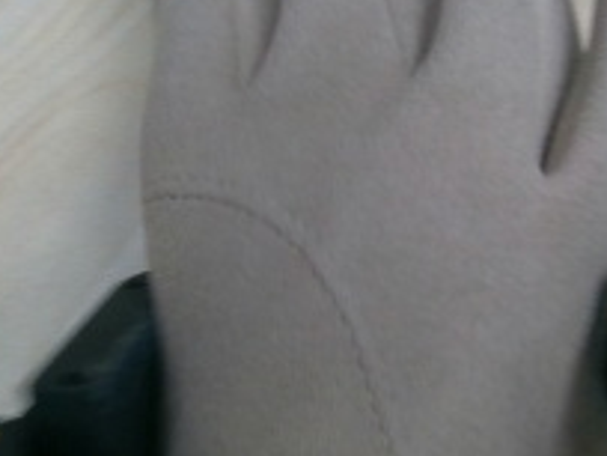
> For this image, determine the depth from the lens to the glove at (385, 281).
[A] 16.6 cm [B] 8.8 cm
[B]
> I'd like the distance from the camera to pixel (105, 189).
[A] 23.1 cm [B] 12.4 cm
[B]
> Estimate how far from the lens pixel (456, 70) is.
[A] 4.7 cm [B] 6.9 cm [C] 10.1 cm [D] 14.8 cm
[C]
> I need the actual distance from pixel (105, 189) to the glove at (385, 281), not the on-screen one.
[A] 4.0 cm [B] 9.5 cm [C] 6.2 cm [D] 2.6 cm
[C]
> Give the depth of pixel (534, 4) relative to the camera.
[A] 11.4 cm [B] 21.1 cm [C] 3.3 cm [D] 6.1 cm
[A]
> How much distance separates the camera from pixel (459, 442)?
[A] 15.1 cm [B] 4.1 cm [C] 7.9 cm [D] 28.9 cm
[C]
